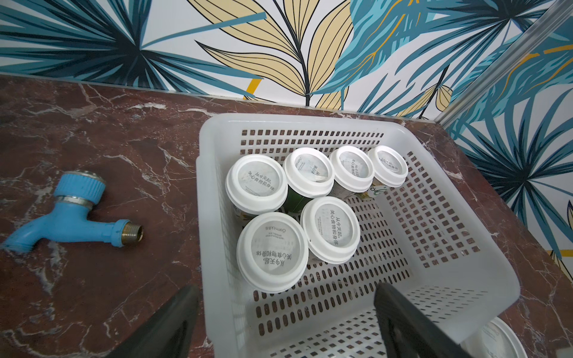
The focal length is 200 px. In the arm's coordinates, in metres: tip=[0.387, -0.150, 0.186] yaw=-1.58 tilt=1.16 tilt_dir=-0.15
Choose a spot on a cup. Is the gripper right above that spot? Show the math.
Cup: pixel (273, 241)
Spot straight below the gripper: (240, 320)
Error right in the picture ~ 0.017 m
Error up in the picture ~ 0.060 m
Picture right, in the arm's axes = (cos(yaw), sin(yaw)) = (cos(-1.58), sin(-1.58)) = (-0.009, -1.000)
Picture up, in the arm's axes = (-sin(yaw), cos(yaw)) = (1.000, -0.009)
Move = error right * picture right + error up * picture up = 0.017 * (-0.009, -1.000) + 0.060 * (1.000, -0.009) = (0.060, -0.018) m
Goal = tip + move = (0.387, -0.150) + (0.060, -0.018) = (0.447, -0.168) m
Length of the move = sqrt(0.060**2 + (-0.018)**2) = 0.063 m
Lined up (within 0.02 m)? 0.063 >= 0.02, so no
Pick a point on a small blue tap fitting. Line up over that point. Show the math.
Small blue tap fitting: pixel (66, 225)
Spot straight below the gripper: (240, 320)
Error right in the picture ~ -0.185 m
Error up in the picture ~ 0.071 m
Picture right, in the arm's axes = (cos(yaw), sin(yaw)) = (cos(-1.58), sin(-1.58)) = (-0.009, -1.000)
Picture up, in the arm's axes = (-sin(yaw), cos(yaw)) = (1.000, -0.009)
Move = error right * picture right + error up * picture up = -0.185 * (-0.009, -1.000) + 0.071 * (1.000, -0.009) = (0.073, 0.184) m
Goal = tip + move = (0.387, -0.150) + (0.073, 0.184) = (0.460, 0.034) m
Length of the move = sqrt(0.073**2 + 0.184**2) = 0.198 m
Lined up already (within 0.02 m)? 0.198 >= 0.02, so no
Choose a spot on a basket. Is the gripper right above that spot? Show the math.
Basket: pixel (428, 249)
Spot straight below the gripper: (240, 320)
Error right in the picture ~ 0.281 m
Error up in the picture ~ 0.096 m
Picture right, in the arm's axes = (cos(yaw), sin(yaw)) = (cos(-1.58), sin(-1.58)) = (-0.009, -1.000)
Picture up, in the arm's axes = (-sin(yaw), cos(yaw)) = (1.000, -0.009)
Move = error right * picture right + error up * picture up = 0.281 * (-0.009, -1.000) + 0.096 * (1.000, -0.009) = (0.093, -0.282) m
Goal = tip + move = (0.387, -0.150) + (0.093, -0.282) = (0.480, -0.432) m
Length of the move = sqrt(0.093**2 + (-0.282)**2) = 0.297 m
Lined up (within 0.02 m)? 0.297 >= 0.02, so no
